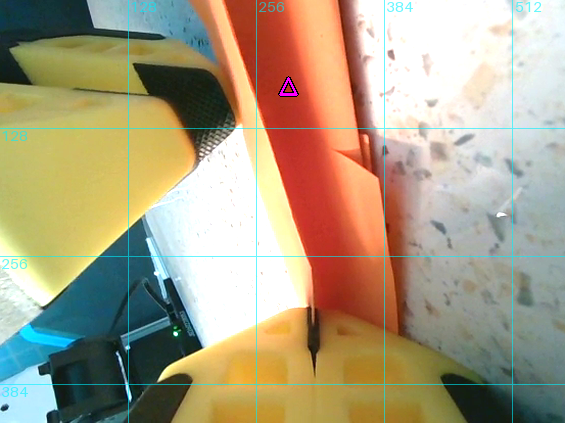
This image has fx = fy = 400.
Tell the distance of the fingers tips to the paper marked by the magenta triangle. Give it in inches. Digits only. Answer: 2.2
